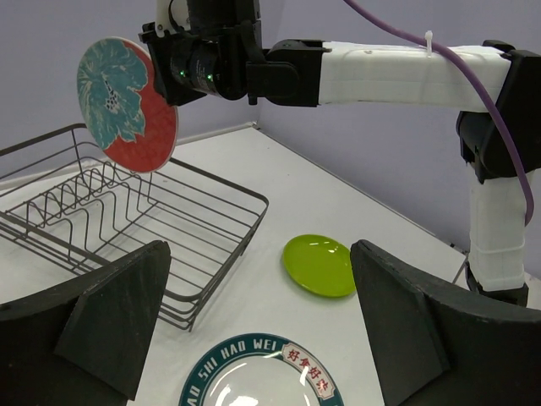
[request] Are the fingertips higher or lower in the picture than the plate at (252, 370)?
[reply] higher
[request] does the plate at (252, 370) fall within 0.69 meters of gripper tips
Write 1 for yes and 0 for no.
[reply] 1
